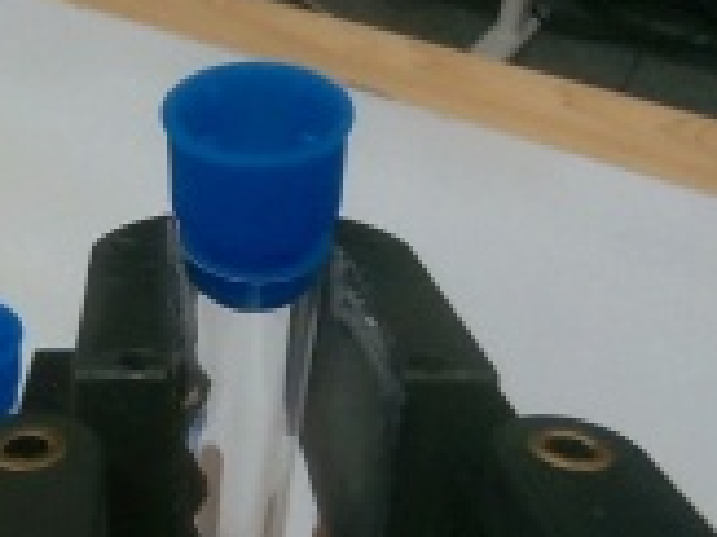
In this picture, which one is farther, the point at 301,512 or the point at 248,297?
the point at 301,512

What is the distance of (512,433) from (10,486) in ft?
0.121

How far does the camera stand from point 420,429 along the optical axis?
0.076m

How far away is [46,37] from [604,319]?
0.955 ft

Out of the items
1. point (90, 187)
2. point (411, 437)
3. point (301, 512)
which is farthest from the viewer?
point (90, 187)

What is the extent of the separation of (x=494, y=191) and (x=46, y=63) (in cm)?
21.5

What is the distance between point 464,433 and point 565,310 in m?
0.280

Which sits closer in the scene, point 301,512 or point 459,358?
point 459,358

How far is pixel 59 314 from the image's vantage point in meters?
0.314

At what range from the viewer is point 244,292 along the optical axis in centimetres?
7.7

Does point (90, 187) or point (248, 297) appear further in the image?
point (90, 187)

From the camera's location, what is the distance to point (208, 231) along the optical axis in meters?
0.073

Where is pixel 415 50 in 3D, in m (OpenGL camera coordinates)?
(0.028, 0.116, -0.526)

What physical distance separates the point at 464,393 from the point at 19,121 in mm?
366

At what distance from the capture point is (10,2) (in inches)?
18.90

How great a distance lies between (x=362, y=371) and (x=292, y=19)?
48.3cm

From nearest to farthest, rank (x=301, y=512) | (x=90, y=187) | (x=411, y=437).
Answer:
(x=411, y=437) < (x=301, y=512) < (x=90, y=187)

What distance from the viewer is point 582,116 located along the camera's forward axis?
490 mm

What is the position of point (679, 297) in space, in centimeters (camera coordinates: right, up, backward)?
(10.8, -1.0, -36.4)

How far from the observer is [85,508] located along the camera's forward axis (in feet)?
0.202

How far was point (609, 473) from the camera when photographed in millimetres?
72

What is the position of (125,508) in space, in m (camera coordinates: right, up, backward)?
(-0.019, -0.020, -0.077)

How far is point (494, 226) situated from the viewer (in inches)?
15.04
